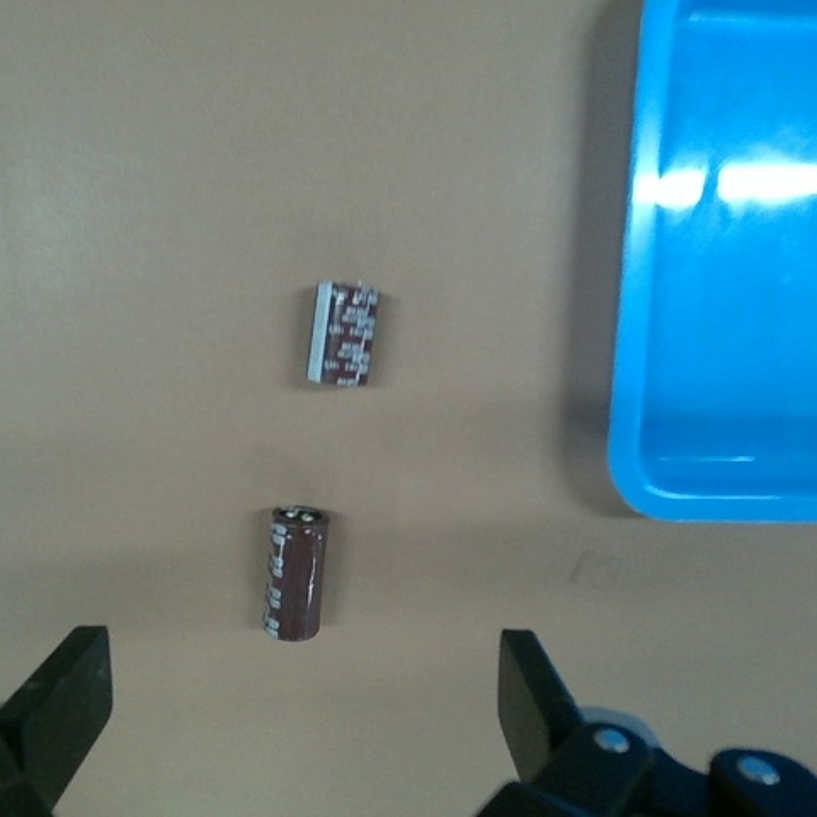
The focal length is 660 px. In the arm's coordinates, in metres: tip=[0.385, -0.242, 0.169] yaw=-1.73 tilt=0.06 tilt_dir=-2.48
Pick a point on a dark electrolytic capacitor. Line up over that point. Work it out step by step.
Dark electrolytic capacitor: at (300, 528)
Where the gripper would land: (312, 493)
Error right in the picture: about -0.005 m
Error up in the picture: about -0.011 m
Picture right, in the arm's axes = (cos(yaw), sin(yaw)) = (cos(-1.73), sin(-1.73)) = (-0.159, -0.987)
Picture up, in the arm's axes = (-sin(yaw), cos(yaw)) = (0.987, -0.159)
Move = error right * picture right + error up * picture up = -0.005 * (-0.159, -0.987) + (-0.011) * (0.987, -0.159) = (-0.010, 0.007) m
Goal = tip + move = (0.385, -0.242) + (-0.010, 0.007) = (0.375, -0.235) m
Distance to move = sqrt((-0.010)^2 + 0.007^2) = 0.012 m
Lined up already (within 0.02 m)? 0.012 < 0.02, so yes
